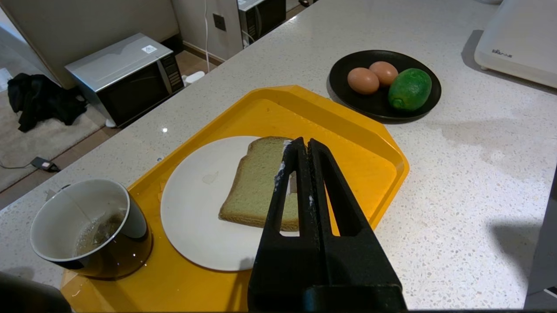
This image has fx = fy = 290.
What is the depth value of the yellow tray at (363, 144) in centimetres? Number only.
45.8

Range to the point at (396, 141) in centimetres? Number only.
46.8

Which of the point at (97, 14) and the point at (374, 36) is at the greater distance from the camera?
point at (97, 14)

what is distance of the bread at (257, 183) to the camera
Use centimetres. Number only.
38.6

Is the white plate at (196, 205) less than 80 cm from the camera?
Yep

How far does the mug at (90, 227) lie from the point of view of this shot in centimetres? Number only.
32.8

